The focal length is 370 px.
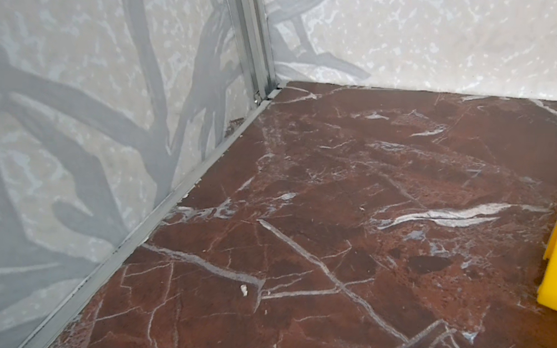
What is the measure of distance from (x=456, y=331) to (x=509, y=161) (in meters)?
0.167

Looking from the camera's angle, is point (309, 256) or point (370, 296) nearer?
point (370, 296)

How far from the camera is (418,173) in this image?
30.3 cm

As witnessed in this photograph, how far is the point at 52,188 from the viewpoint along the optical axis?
31.6 cm

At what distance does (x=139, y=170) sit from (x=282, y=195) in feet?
0.524

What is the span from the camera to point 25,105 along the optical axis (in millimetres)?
295

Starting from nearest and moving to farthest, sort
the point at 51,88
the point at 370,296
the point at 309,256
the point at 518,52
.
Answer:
the point at 370,296, the point at 309,256, the point at 51,88, the point at 518,52

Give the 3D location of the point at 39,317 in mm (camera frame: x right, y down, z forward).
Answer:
(-187, 108, 313)

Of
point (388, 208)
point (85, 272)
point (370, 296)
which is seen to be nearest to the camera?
point (370, 296)

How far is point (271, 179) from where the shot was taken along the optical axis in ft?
1.081

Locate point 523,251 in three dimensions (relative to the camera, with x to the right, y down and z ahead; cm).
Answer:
(16.0, 4.7, 22.3)

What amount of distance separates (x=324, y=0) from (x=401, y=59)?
0.365ft

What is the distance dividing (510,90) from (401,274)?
29.6cm

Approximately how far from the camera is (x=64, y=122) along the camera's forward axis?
12.57 inches

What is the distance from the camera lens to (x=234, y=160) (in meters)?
0.363

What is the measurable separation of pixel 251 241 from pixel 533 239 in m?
0.195

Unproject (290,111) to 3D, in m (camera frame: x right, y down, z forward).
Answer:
(0.016, -0.062, 0.419)

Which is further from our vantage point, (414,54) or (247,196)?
(414,54)

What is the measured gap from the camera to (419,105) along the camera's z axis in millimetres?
387

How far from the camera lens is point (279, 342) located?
209 millimetres

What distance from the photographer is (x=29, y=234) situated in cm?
30.2

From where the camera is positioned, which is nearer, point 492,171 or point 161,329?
point 161,329

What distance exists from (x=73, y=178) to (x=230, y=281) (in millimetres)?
168
